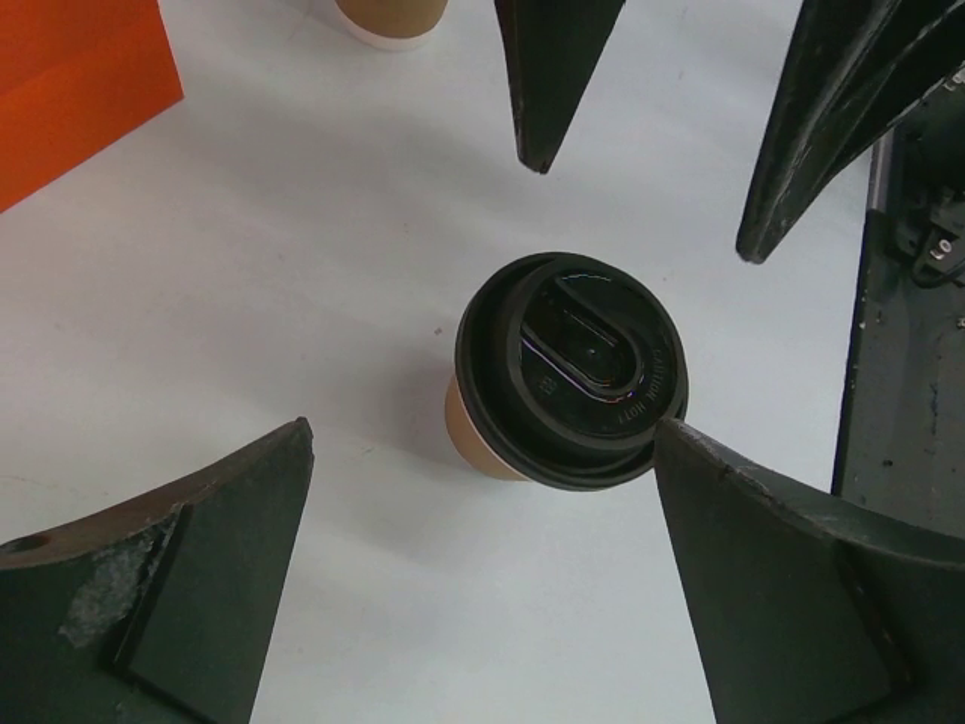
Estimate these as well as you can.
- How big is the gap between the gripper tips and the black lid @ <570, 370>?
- approximately 6.0 centimetres
